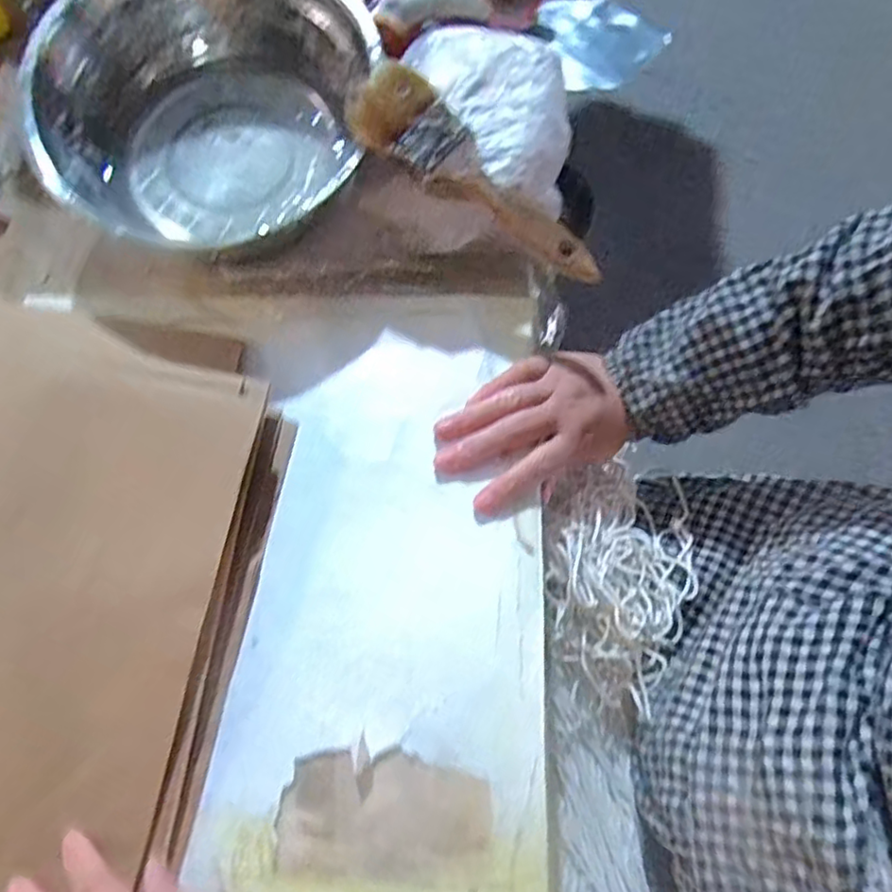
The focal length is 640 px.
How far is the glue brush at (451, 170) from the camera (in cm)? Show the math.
Edge pixels: (375, 66), (593, 284)
Actual size across the view ≈ 19.4 cm
Size in the image = √((593 − 375)² + (284 − 66)²) = 308 px
Distance from the camera = focal length × actual size / size in the image = 640 × 19.4 / 308 = 40.3 cm
